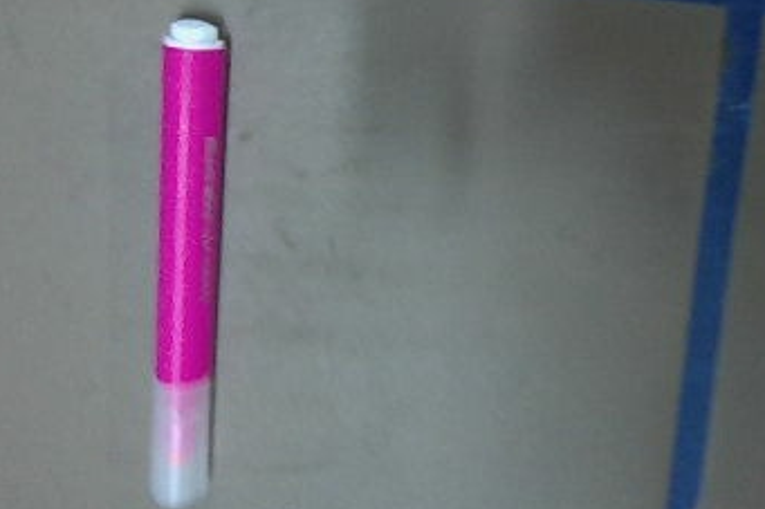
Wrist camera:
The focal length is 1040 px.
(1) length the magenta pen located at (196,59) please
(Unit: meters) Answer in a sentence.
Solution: Measured end to end, the magenta pen located at (196,59) is approximately 0.138 metres.
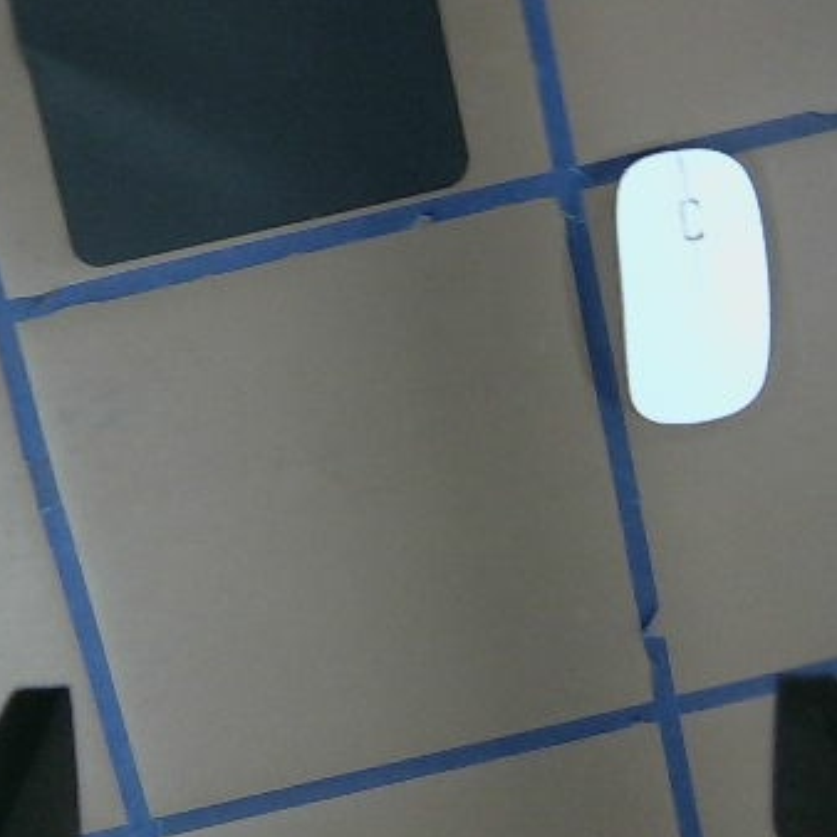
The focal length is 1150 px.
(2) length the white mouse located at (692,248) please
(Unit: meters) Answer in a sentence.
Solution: Measured end to end, the white mouse located at (692,248) is approximately 0.111 metres.
